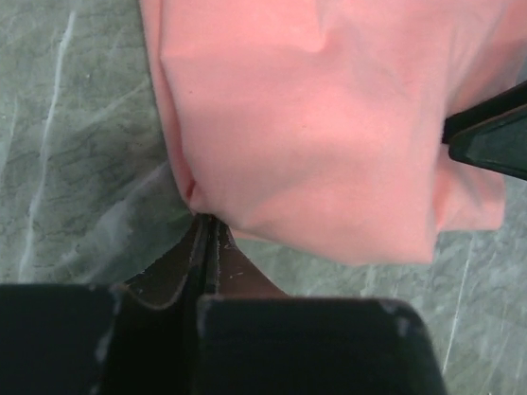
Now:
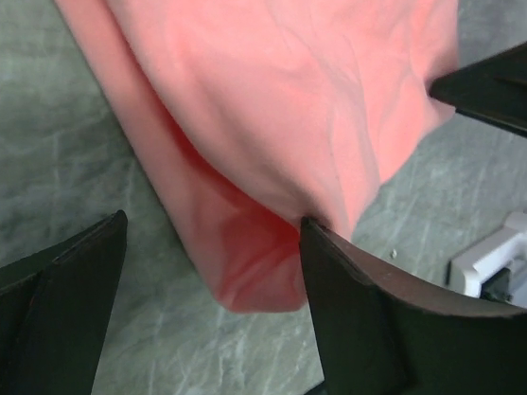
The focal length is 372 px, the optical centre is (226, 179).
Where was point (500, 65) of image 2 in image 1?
moved
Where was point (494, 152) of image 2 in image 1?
out of view
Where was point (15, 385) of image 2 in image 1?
on the gripper
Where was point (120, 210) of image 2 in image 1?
moved
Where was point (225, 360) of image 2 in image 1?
out of view
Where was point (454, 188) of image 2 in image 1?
out of view
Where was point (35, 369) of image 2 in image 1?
on the gripper
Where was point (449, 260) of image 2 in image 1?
out of view
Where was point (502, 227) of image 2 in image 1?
out of view
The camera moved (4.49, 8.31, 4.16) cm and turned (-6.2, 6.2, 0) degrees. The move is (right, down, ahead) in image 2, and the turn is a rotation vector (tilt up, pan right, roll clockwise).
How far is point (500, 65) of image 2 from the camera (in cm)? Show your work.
In image 1: it moved, so can't triangulate
Depth ≈ 22.1 cm
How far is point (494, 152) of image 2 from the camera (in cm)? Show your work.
In image 1: out of view, so can't triangulate
Depth ≈ 39.3 cm
